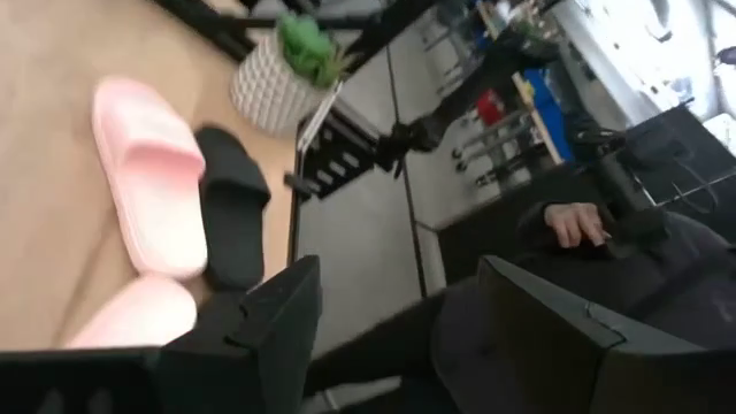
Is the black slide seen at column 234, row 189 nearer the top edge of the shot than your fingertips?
yep
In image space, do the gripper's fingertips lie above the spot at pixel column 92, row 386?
yep
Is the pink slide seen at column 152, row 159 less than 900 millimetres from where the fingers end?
yep
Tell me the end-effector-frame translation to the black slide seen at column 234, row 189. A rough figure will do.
0.19 metres left, 0.08 metres down, 0.37 metres forward
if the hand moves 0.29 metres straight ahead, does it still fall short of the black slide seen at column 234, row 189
yep
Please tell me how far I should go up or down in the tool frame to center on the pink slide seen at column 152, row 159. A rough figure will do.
0.03 metres down
